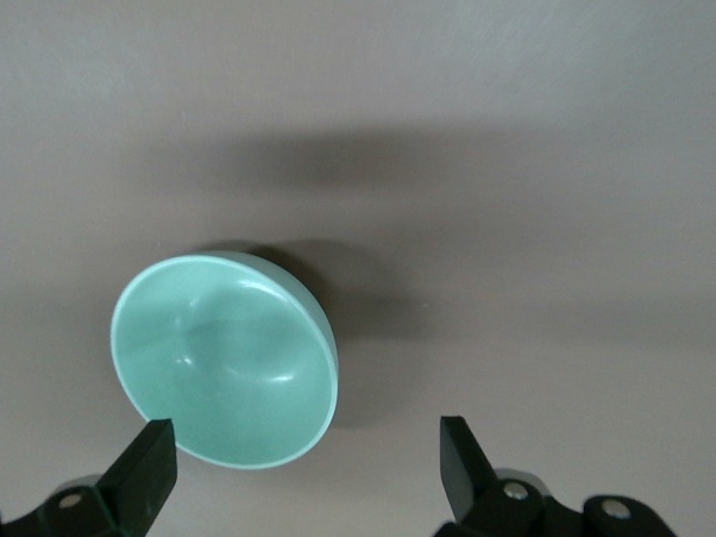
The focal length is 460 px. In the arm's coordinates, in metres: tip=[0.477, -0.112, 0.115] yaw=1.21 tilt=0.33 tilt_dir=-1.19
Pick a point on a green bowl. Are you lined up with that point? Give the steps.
Green bowl: pixel (223, 343)
Where the gripper would land: (366, 296)
Offset right in the picture ≈ -0.092 m
Offset up in the picture ≈ -0.038 m
Picture right, in the arm's axes = (cos(yaw), sin(yaw)) = (cos(1.21), sin(1.21)) = (0.353, 0.936)
Picture up, in the arm's axes = (-sin(yaw), cos(yaw)) = (-0.936, 0.353)
Move = offset right × picture right + offset up × picture up = -0.092 × (0.353, 0.936) + (-0.038) × (-0.936, 0.353) = (0.003, -0.100) m
Target = tip + move = (0.477, -0.112) + (0.003, -0.100) = (0.480, -0.212) m
Distance to move = √(0.003² + (-0.100)²) = 0.100 m
Lined up (within 0.02 m)? 0.100 ≥ 0.02, so no
